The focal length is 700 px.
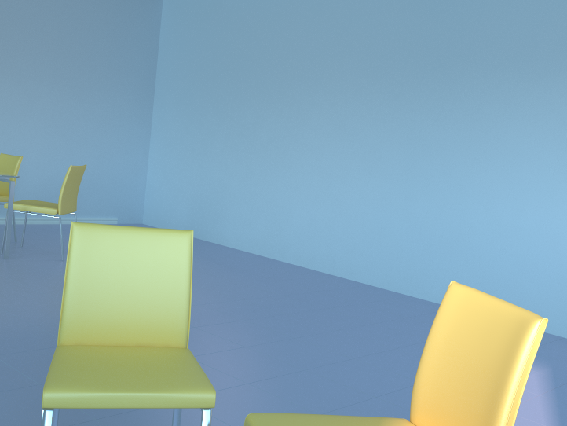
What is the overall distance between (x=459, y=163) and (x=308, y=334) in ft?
6.13

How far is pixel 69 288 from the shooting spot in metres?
1.91

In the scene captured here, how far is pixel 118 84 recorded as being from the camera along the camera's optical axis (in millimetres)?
7330

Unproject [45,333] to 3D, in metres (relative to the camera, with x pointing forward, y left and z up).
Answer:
(3.26, 1.11, -0.56)

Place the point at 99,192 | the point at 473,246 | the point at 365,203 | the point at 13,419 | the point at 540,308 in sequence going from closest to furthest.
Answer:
the point at 13,419, the point at 540,308, the point at 473,246, the point at 365,203, the point at 99,192

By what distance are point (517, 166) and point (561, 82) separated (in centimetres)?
60

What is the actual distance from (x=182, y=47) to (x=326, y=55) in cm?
206

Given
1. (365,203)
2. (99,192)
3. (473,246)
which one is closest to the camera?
(473,246)

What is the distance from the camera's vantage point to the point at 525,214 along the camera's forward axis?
14.8 feet

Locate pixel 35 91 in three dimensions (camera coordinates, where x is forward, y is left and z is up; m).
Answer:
(6.69, 2.38, 1.16)

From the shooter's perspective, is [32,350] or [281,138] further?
[281,138]

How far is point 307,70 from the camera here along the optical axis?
598 centimetres

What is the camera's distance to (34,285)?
4217mm

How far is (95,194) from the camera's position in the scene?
7.31 m

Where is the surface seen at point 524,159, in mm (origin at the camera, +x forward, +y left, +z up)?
(4564, -1585, 354)

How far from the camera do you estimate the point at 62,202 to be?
16.7 feet

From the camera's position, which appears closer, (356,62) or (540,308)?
(540,308)

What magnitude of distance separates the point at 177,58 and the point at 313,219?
8.64 ft

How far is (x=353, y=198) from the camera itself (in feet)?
18.3

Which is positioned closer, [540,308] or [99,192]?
[540,308]

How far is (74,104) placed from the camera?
6995 millimetres

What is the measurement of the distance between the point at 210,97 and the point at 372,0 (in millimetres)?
2039

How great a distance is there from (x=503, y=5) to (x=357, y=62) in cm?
125
